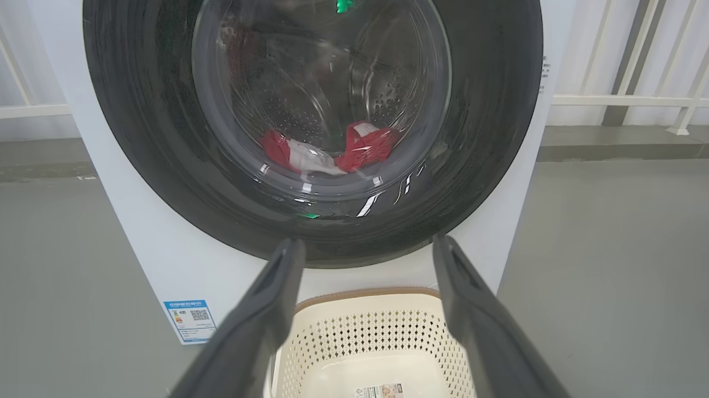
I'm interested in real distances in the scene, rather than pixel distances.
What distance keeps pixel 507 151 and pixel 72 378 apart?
0.696 m

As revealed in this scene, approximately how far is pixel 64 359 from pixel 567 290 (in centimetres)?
98.5

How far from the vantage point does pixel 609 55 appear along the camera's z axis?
1182 millimetres

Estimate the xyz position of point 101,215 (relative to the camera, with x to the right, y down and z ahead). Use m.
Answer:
(-0.626, 0.042, 0.848)

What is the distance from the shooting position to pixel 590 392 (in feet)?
1.721

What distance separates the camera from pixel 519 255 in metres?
0.827

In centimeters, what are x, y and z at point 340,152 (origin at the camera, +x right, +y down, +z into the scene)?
(-1.8, -6.4, 45.5)

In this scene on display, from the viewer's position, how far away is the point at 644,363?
1.884 feet

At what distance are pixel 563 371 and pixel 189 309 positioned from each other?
2.155ft

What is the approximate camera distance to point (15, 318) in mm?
576

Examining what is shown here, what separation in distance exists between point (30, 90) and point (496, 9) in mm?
1265

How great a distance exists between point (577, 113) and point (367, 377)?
1.342 metres

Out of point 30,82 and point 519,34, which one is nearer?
point 519,34

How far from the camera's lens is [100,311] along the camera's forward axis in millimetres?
600

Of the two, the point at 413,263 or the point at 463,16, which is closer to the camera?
the point at 463,16

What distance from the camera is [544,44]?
0.338 metres

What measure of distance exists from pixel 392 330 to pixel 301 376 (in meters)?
0.159

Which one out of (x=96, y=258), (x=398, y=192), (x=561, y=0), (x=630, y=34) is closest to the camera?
(x=561, y=0)

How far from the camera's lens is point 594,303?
70.3 centimetres

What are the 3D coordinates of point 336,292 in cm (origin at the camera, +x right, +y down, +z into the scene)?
(-2.7, 14.7, 51.4)

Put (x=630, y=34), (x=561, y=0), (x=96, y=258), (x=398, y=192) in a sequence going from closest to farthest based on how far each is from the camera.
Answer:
(x=561, y=0), (x=398, y=192), (x=96, y=258), (x=630, y=34)

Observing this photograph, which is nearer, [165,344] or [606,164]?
[165,344]

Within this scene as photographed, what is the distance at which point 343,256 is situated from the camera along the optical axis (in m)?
0.455
